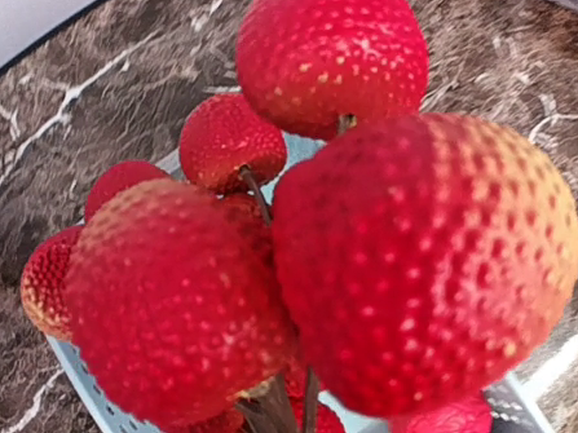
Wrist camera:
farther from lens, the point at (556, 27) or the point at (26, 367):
the point at (556, 27)
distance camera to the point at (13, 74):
15.1in
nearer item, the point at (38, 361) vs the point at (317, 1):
the point at (317, 1)
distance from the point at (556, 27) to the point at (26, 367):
24.0in
